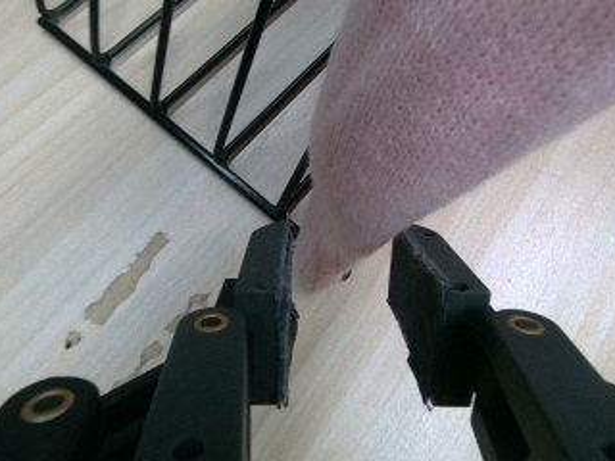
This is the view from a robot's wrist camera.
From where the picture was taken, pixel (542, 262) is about 16.9 cm away.
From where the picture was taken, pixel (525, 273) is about 16.7 cm away.
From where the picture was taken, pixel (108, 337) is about 14.4 cm away.
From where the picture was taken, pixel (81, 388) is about 5.9 cm away.
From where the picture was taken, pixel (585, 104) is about 5.8 cm away.
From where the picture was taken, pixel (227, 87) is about 17.4 cm away.
